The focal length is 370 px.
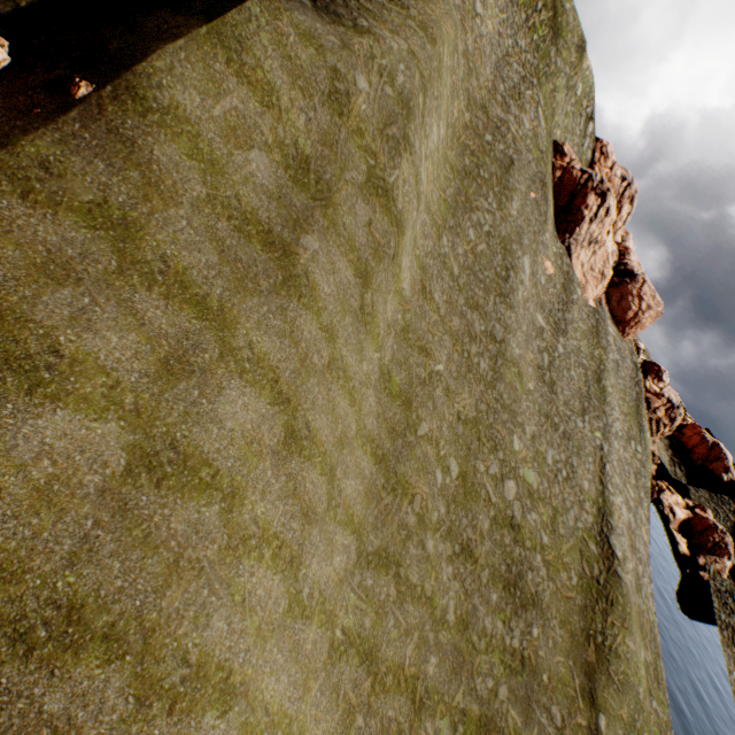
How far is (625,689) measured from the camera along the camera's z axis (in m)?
24.3

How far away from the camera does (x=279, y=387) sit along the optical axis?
11.2 meters

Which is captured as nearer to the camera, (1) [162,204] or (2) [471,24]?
(1) [162,204]

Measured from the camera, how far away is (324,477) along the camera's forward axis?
12.8 m

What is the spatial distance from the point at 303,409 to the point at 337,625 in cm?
816

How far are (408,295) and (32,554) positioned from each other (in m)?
16.5

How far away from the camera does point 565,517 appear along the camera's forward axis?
27.0m

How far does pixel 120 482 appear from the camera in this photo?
788 cm

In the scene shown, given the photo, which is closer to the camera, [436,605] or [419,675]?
[419,675]

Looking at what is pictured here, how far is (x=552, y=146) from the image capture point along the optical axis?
40.9 metres

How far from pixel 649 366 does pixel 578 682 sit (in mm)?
42350

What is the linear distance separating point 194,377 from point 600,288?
153 feet

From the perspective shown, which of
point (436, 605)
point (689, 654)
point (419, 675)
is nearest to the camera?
point (419, 675)

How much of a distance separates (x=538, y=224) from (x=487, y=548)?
28.5 meters

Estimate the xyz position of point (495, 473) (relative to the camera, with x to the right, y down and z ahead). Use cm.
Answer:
(810, 672, 2323)

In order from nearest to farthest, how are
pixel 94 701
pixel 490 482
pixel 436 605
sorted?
pixel 94 701 → pixel 436 605 → pixel 490 482

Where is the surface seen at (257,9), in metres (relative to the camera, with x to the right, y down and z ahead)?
(-3.52, -11.49, 11.80)

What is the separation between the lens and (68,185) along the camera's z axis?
848 cm

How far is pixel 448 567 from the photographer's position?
18891mm

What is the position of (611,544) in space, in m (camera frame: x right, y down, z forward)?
(19.10, 13.89, 28.77)

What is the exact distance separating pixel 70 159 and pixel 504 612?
2661 cm

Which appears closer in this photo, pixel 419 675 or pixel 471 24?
pixel 419 675

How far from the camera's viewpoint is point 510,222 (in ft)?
97.1
